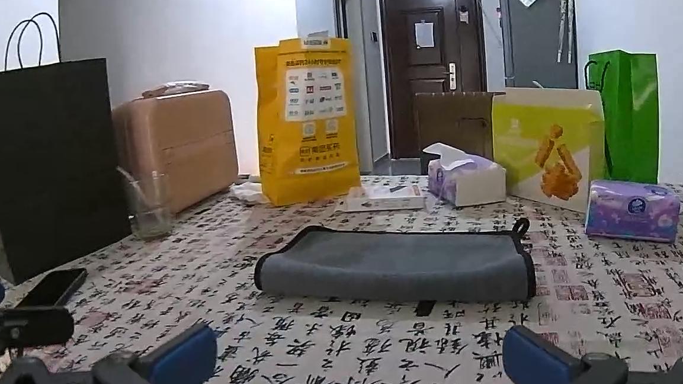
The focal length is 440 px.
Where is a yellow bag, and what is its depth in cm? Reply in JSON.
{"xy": [305, 111], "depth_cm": 77.0}
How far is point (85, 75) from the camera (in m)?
0.602
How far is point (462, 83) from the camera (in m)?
4.834
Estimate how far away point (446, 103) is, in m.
1.458
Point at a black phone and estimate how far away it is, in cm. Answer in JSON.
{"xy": [58, 285], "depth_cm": 49.5}
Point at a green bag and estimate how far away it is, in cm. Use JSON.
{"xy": [625, 79], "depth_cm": 62.2}
